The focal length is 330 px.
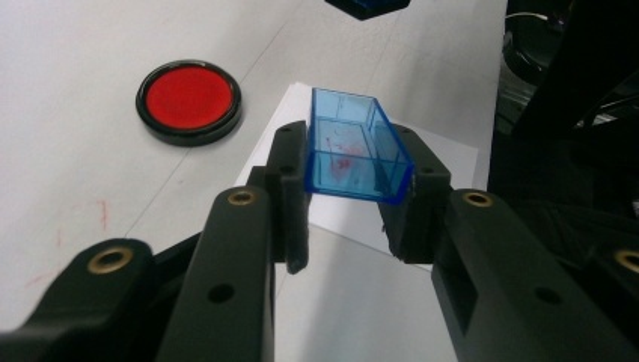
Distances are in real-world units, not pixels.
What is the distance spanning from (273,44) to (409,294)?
0.22 meters

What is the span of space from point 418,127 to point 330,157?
18.9 centimetres

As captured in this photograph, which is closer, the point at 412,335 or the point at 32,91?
the point at 412,335

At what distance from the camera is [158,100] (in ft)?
0.71

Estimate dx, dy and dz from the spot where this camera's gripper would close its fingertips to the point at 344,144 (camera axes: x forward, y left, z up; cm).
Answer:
(-2.0, -0.2, 0.5)

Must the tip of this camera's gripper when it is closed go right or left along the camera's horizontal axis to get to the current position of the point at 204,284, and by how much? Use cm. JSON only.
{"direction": "left", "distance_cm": 2.3}

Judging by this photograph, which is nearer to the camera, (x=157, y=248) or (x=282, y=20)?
(x=157, y=248)

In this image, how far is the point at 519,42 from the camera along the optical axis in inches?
28.84

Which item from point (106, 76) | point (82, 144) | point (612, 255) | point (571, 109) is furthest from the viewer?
point (571, 109)

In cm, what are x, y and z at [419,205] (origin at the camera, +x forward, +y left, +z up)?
(8.1, -2.5, -0.6)

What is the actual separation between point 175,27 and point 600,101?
0.49 m

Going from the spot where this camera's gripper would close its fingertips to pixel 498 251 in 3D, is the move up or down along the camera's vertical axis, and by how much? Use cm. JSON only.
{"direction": "down", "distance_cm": 1.7}

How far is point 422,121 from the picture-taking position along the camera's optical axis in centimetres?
25.7

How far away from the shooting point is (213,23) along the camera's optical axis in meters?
0.28

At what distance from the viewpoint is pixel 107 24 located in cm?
26.3

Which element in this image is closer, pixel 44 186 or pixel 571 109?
pixel 44 186

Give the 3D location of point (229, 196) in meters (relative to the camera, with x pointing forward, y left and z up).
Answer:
(0.076, 0.021, -0.004)

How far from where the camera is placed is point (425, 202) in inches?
3.20

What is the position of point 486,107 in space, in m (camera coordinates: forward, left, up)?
(0.276, -0.141, 0.062)

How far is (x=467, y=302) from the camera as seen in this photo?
69mm

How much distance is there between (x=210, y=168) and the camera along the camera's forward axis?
212 mm

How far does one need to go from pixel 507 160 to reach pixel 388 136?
266 mm

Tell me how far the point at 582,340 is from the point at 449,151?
0.22 meters

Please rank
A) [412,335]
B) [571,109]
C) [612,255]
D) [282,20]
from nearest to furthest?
[612,255] → [412,335] → [282,20] → [571,109]

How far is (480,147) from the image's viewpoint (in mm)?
253

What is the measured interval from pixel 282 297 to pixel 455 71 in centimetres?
24.5

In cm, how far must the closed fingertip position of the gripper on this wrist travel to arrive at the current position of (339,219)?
10.3
